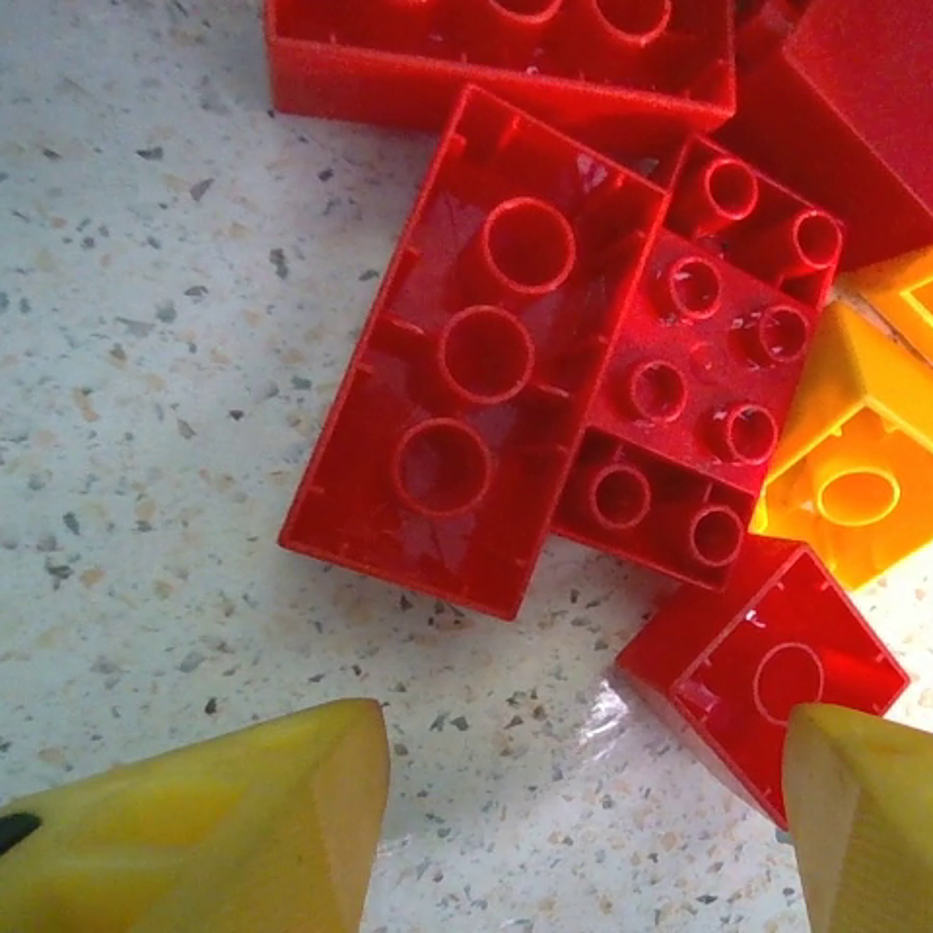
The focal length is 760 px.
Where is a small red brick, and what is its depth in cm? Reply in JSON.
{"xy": [764, 669], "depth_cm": 11.3}
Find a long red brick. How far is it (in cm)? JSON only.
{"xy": [475, 360], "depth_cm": 10.3}
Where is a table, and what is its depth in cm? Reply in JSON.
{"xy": [127, 294], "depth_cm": 10.4}
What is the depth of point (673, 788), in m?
0.133
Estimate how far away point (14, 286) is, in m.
0.100
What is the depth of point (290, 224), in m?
0.111
